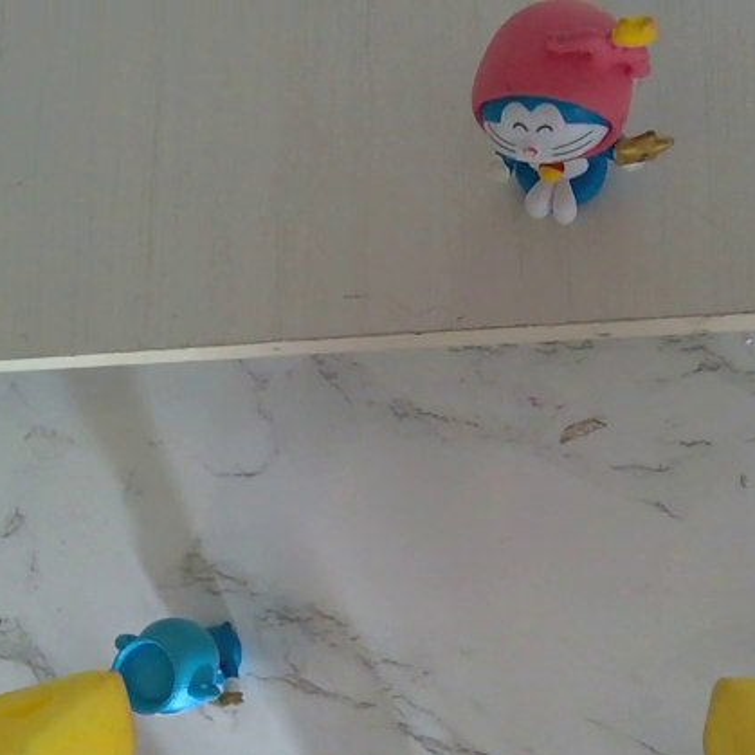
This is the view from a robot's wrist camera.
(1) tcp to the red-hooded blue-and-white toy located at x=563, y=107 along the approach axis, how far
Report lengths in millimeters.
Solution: 67 mm
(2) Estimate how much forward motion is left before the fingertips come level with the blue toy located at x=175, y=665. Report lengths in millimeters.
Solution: 90 mm
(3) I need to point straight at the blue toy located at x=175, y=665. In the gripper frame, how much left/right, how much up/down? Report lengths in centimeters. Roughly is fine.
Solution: 7 cm to the left; 8 cm down
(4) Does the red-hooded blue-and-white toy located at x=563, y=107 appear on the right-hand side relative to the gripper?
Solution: Yes
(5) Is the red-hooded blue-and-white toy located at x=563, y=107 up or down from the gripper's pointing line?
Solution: Up
